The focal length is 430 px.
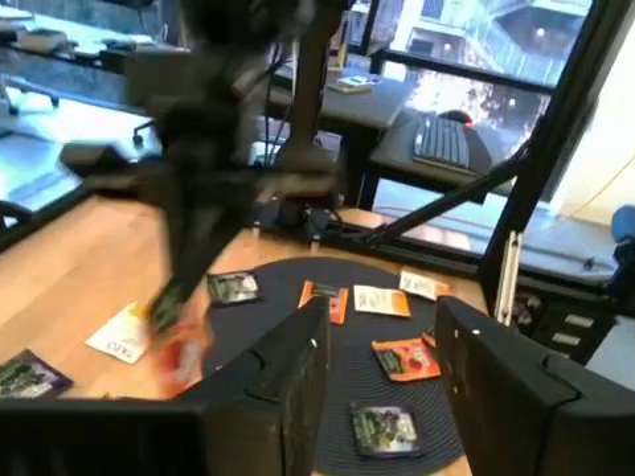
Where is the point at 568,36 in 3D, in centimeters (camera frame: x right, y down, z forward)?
(178.7, -143.8, 297.5)

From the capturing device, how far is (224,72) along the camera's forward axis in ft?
0.772

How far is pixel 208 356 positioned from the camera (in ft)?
1.691

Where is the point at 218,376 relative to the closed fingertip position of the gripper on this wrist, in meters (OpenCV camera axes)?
(-0.029, 0.001, -0.043)

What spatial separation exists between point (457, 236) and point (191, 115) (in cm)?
74.3

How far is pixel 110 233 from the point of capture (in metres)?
0.707

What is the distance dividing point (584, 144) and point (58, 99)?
444.3cm

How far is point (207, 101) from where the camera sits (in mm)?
243

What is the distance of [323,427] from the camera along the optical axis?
453mm

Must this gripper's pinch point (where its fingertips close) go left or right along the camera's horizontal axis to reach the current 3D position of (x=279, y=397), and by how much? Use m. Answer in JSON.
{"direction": "left", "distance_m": 0.019}

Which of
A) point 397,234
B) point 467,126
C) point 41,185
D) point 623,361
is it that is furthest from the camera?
point 41,185

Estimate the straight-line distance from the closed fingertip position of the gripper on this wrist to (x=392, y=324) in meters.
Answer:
0.528

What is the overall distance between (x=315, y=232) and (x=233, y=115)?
0.527m

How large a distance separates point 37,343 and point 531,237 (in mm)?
2967

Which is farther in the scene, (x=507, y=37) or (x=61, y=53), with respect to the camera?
(x=507, y=37)

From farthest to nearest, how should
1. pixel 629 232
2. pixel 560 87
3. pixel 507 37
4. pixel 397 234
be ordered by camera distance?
pixel 507 37 > pixel 629 232 > pixel 397 234 > pixel 560 87

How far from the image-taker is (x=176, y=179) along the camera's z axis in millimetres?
271

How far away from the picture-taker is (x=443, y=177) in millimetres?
1028

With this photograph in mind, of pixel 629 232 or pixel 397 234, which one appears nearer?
pixel 397 234

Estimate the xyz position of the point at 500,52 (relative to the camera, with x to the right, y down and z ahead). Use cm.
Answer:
(135.5, -137.3, 311.1)

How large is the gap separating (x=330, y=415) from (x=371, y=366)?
95 mm

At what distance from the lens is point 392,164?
105.9cm

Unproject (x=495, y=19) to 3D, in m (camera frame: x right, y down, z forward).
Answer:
(1.279, -1.572, 3.024)

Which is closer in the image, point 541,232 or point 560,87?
point 560,87

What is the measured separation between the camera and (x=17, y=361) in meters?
0.466

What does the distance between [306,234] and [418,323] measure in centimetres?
25.9

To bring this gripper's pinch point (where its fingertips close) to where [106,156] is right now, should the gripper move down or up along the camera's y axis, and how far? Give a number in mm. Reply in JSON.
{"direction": "up", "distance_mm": 74}
